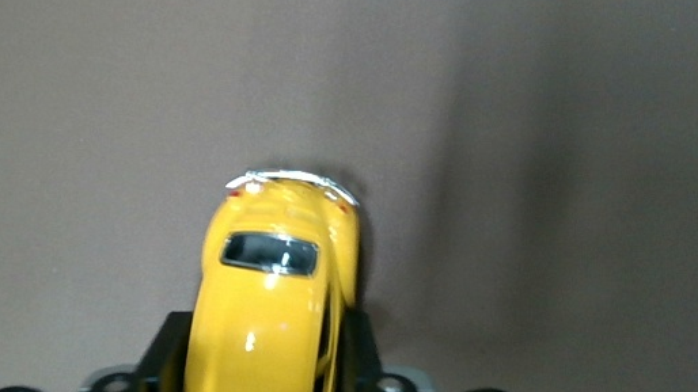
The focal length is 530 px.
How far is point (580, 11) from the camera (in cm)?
16.6
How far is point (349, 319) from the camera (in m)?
0.152
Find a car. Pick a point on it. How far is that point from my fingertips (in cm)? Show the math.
Where the fingertips would meet: at (267, 341), depth ~ 16.4 cm
Car: at (283, 238), depth ~ 14.3 cm
Forward = object depth - fingertip depth = 14.3 - 16.4 = -2.1 cm
Right of the fingertips ~ 0.6 cm
Down from the fingertips ~ -3.6 cm
Distance = sqrt(forward**2 + right**2 + down**2) = sqrt((-2.1)**2 + 0.6**2 + (-3.6)**2) = 4.2 cm
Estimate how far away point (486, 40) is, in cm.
17.0
